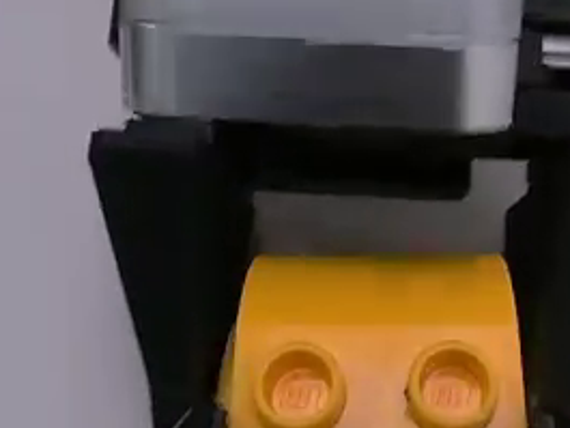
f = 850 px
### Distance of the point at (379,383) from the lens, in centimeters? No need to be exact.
9

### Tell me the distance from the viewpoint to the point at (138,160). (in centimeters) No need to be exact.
14

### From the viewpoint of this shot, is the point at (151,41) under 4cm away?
no

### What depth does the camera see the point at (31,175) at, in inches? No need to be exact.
9

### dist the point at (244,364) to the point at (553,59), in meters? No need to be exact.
0.08

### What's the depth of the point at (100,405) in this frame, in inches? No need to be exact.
7

